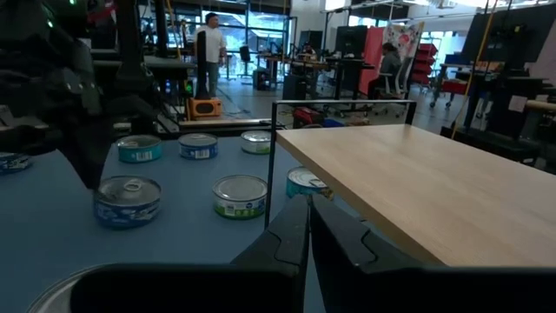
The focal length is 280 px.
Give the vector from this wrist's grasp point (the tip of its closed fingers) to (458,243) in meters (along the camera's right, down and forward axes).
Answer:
(0.079, 0.025, 0.033)

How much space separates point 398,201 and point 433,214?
0.069ft

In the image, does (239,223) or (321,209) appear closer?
(321,209)

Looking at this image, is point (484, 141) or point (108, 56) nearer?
point (108, 56)

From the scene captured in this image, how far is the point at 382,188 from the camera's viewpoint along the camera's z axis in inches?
7.76

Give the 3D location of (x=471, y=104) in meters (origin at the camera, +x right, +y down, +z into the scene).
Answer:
(1.687, -0.474, 2.490)

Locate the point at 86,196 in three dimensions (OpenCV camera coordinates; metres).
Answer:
(-0.300, 0.058, 0.435)

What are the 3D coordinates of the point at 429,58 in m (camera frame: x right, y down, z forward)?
(2.066, -1.380, 3.906)

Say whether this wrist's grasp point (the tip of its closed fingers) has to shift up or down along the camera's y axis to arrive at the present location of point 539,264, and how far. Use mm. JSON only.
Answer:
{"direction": "down", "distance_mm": 31}

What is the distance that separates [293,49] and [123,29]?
383.5 cm

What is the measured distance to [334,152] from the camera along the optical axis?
10.22 inches

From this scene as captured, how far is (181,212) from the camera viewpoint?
412 mm

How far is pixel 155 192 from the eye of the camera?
40.4 centimetres

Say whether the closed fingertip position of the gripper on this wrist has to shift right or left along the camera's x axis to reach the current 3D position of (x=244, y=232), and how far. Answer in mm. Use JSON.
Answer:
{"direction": "left", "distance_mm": 58}

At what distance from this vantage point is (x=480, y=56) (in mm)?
2458

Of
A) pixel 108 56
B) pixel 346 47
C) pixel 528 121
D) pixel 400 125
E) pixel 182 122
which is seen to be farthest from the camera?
pixel 346 47

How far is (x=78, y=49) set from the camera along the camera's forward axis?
386 millimetres

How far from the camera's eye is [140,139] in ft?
1.951

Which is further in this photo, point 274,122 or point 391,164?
point 274,122

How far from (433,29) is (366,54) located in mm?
987

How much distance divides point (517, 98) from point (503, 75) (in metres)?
0.387

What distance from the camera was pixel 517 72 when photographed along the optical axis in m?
2.351

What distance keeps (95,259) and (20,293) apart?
6.2cm

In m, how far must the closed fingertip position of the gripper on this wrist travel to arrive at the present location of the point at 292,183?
0.355

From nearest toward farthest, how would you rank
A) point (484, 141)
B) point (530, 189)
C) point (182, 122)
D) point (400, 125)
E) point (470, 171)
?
1. point (530, 189)
2. point (470, 171)
3. point (400, 125)
4. point (182, 122)
5. point (484, 141)

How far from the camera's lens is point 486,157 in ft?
0.901

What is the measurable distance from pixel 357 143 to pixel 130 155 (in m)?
0.457
